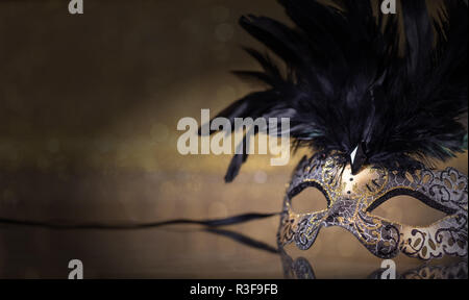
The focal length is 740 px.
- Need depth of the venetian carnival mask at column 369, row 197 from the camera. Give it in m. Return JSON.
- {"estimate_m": 0.555}
